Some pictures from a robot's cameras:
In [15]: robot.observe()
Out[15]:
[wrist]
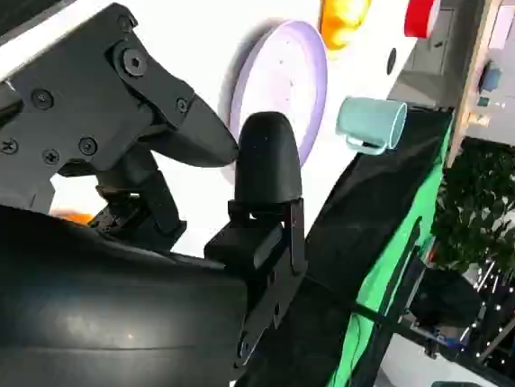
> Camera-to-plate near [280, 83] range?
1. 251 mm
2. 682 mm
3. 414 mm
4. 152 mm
3
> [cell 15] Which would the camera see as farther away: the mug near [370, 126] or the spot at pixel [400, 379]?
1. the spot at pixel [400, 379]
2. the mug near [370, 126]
1
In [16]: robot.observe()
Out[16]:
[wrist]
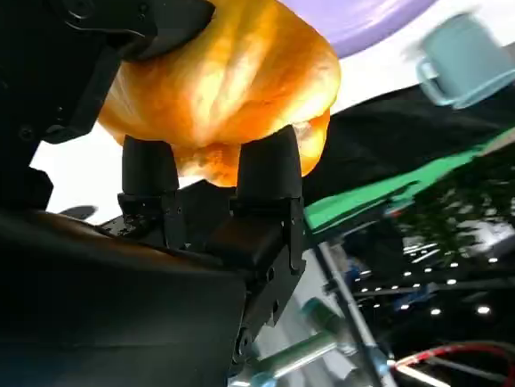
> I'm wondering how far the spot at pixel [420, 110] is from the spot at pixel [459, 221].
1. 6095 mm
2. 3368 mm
2
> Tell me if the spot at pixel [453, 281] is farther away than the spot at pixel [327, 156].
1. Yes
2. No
1
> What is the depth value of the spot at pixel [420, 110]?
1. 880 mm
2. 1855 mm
1
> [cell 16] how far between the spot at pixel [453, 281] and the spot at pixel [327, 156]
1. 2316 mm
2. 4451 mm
2
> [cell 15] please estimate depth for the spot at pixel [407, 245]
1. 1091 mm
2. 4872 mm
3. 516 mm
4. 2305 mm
1
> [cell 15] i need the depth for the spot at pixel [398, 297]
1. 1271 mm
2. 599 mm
1
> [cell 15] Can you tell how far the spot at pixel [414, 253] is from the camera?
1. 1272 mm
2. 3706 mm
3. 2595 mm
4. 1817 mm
1
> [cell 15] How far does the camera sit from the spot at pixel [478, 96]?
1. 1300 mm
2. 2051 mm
2
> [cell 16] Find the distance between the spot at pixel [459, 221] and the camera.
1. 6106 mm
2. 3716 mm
2
